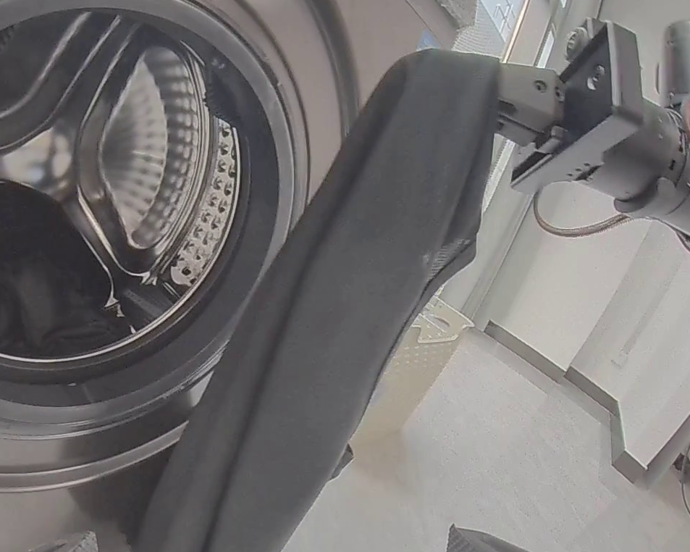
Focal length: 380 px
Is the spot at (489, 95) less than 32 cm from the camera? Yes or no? yes
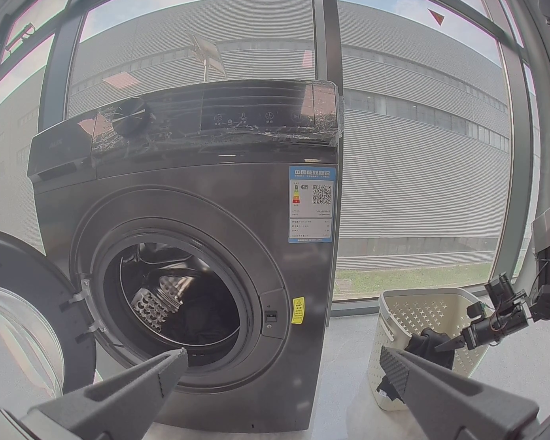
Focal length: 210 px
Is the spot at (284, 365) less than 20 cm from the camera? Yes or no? no
